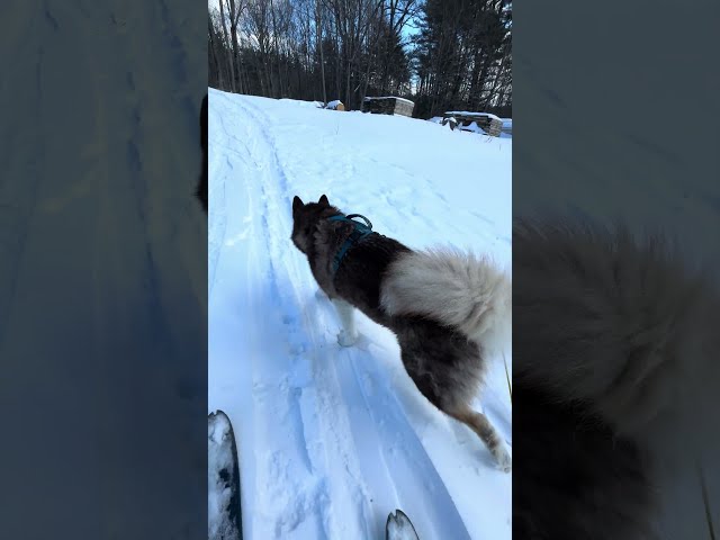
### distance from camera to the dog @ 413,305?
A: 0.73 metres
B: 1.31 metres
B

